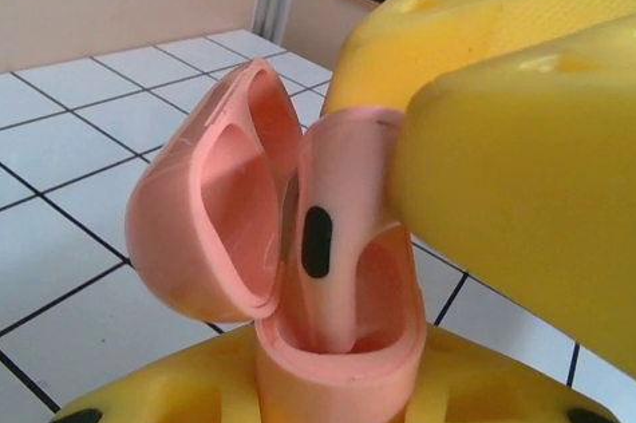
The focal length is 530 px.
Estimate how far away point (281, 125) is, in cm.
9.4
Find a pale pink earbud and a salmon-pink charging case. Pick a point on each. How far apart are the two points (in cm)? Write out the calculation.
Pale pink earbud: at (340, 217), depth ≈ 5.8 cm
Salmon-pink charging case: at (340, 376), depth ≈ 5.8 cm
Difference across the image ≈ 1.7 cm
Depth difference = 5.8 - 5.8 = 0.0 cm
Distance = √(difference across the image² + depth difference²) = √(1.7² + 0.0²) = 1.7 cm
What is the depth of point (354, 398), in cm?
5.8
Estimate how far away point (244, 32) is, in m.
0.863
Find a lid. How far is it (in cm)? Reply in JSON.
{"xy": [205, 217], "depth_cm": 5.5}
